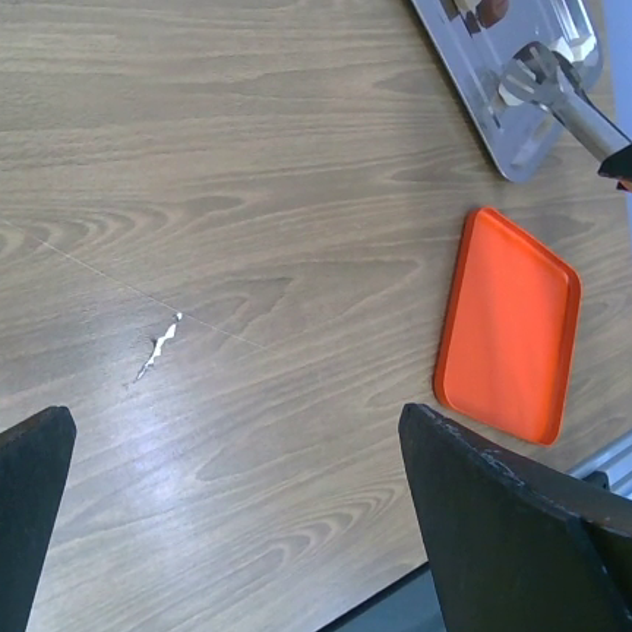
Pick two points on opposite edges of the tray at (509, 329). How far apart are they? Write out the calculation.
Real size ≈ 19.2 cm
Opposite edges: (492, 426), (530, 236)
Apparent size = √((530 - 492)² + (426 - 236)²) = 194 px
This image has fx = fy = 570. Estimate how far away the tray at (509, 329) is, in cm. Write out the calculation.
Distance from the camera = focal length · real size / apparent size = 570 · 19.2 / 194 = 56.4 cm
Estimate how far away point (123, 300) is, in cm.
33.8
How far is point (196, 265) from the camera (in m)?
0.365
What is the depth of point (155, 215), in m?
0.350
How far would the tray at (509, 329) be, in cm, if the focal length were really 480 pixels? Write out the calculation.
Distance from the camera = focal length · real size / apparent size = 480 · 19.2 / 194 = 47.5 cm
